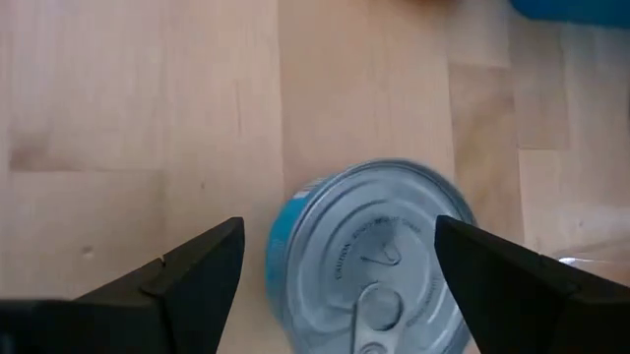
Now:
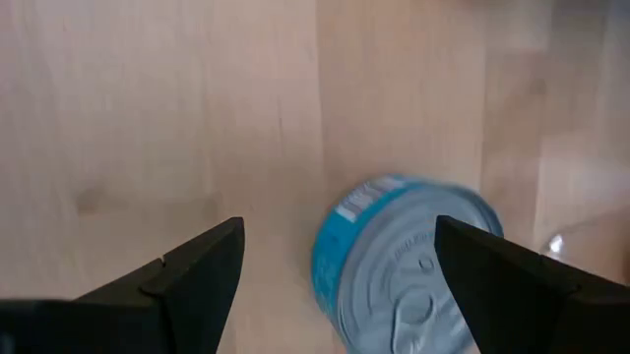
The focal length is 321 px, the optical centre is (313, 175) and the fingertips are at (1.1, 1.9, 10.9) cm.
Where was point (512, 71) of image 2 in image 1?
[475, 84]
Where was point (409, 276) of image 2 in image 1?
[372, 269]
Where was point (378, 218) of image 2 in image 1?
[331, 195]
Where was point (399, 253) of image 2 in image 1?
[357, 237]
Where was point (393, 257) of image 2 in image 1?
[350, 240]
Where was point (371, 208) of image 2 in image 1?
[325, 185]
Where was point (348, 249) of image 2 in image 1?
[296, 229]
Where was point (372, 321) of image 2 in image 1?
[326, 324]
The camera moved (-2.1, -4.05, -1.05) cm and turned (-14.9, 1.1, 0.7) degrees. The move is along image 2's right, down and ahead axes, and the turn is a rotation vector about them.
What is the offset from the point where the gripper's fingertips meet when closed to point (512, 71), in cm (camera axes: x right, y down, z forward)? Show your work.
In image 1: (475, 84)
Lens distortion: small
With the camera's turn undone = (475, 84) rotated by (14.9, -1.1, -0.7) degrees = (484, -17)
Shift in y = -17 - 71 = -88 px
Pixels from centre = -17 - 175 = -192 px
Depth = (focal length · move down - pixels from centre · move ahead) / shift = (321 · (-4.05) - (-192) · (-1.05)) / (-88) = (-1300.05 - 201.6) / (-88) = -1501.65 / (-88) = 17.1 cm
Right of the camera ≈ 10.8 cm
Down from the camera ≈ -5.6 cm
Offset = (right, down, depth) - fingertips = (10.8, -5.6, 17.1) - (1.1, 1.9, 10.9) = (9.7, -7.5, 6.2) cm
Between the fingers? no
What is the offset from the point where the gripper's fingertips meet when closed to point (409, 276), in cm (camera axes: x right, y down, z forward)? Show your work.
In image 1: (372, 269)
Lens distortion: small
With the camera's turn undone = (372, 269) rotated by (14.9, -1.1, -0.7) degrees = (364, 182)
Shift in y = 182 - 276 = -94 px
Pixels from centre = 182 - 175 = 7 px
Depth = (focal length · move down - pixels from centre · move ahead) / shift = (321 · (-4.05) - 7 · (-1.05)) / (-94) = (-1300.05 - (-7.35)) / (-94) = -1292.7 / (-94) = 13.8 cm
Right of the camera = (x - centre x) · depth / focal length = (409 - 313) · 13.8 / 321 = 4.1 cm
Down from the camera = (y - centre y) · depth / focal length = (276 - 175) · 13.8 / 321 = 4.3 cm
Offset = (right, down, depth) - fingertips = (4.1, 4.3, 13.8) - (1.1, 1.9, 10.9) = (3.0, 2.4, 2.9) cm
Between the fingers? no
